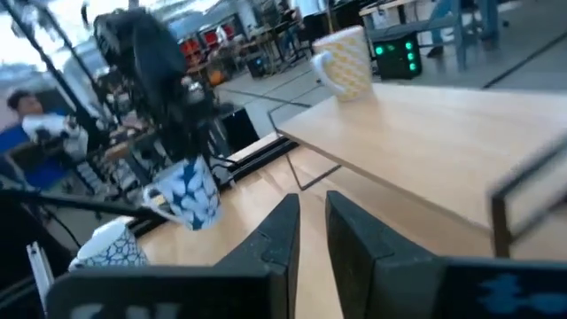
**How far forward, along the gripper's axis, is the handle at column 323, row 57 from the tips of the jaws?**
39.2cm.

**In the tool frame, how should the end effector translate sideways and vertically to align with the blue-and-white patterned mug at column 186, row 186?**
Left 17.2cm, down 15.5cm.

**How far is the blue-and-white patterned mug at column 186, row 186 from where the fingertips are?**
40.6cm.

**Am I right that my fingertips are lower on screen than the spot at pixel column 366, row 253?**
No.

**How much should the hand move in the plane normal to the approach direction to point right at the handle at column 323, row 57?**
Right 5.4cm, up 4.8cm.

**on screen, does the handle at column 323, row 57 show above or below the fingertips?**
Above.

